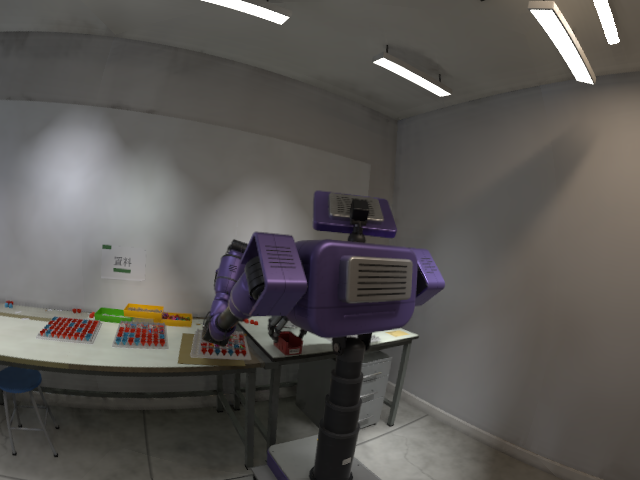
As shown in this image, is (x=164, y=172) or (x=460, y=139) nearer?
(x=164, y=172)

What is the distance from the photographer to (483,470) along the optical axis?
4.446 ft

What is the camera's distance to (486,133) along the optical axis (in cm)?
195.2

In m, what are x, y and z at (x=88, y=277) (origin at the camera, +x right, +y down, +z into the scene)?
(-1.436, 0.233, 1.494)

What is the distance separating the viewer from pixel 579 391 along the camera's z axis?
3.897ft

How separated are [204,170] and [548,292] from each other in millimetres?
2345

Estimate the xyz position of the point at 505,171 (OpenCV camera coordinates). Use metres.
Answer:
(1.303, -0.481, 1.822)

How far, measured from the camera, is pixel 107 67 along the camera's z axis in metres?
1.44

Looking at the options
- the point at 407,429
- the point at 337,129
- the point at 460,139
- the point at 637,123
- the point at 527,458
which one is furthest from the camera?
the point at 337,129

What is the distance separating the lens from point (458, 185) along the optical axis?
2.17m

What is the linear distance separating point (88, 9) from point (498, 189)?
9.717 feet

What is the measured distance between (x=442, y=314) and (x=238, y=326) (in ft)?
5.01

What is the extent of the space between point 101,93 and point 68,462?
2241mm

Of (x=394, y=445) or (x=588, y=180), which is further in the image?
(x=394, y=445)

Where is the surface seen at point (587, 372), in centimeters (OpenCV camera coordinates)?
(158.2, 78.4, 117.6)

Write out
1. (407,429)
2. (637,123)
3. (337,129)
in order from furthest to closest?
(337,129)
(407,429)
(637,123)

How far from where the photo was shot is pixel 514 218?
1755 mm

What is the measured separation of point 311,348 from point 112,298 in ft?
4.21

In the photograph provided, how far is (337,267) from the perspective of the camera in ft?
3.16

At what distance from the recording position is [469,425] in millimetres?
1792

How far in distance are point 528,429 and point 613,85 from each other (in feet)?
7.51

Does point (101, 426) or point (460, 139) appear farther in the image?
point (460, 139)

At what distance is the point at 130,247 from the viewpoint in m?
1.64
